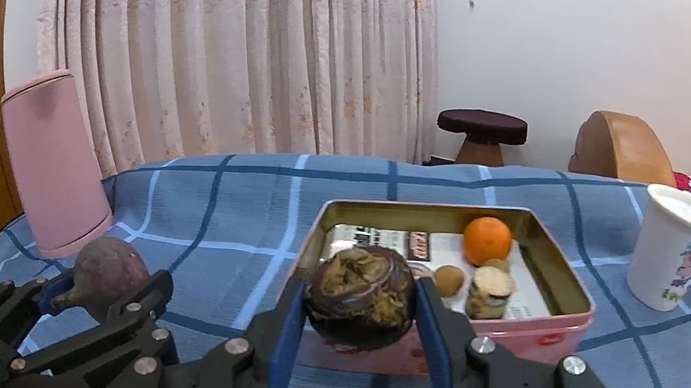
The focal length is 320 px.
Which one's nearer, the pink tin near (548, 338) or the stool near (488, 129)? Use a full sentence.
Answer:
Measured from the camera, the closer of the pink tin near (548, 338) and the stool near (488, 129) is the pink tin.
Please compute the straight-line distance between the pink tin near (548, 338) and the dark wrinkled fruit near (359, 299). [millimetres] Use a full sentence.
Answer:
A straight line from the pink tin near (548, 338) to the dark wrinkled fruit near (359, 299) would be 132 millimetres long.
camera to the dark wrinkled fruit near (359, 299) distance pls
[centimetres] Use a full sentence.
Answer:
The range from the camera to the dark wrinkled fruit near (359, 299) is 10.1 centimetres.
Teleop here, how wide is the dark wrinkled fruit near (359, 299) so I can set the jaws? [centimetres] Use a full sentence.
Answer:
The dark wrinkled fruit near (359, 299) has a width of 3.8 centimetres.
